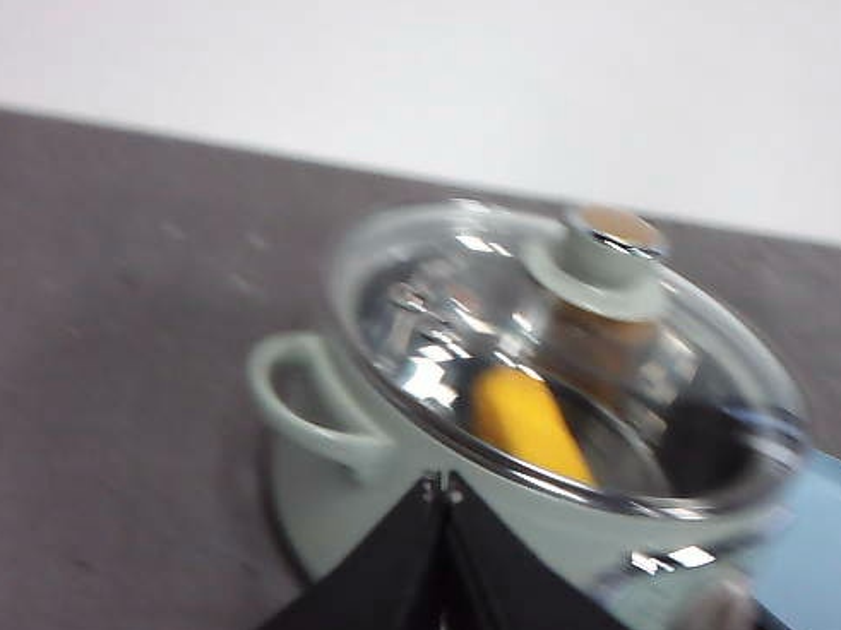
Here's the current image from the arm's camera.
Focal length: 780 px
### How far from the tips of my gripper is the yellow corn near column 530, row 420 (millimeters)?
Approximately 265 mm.

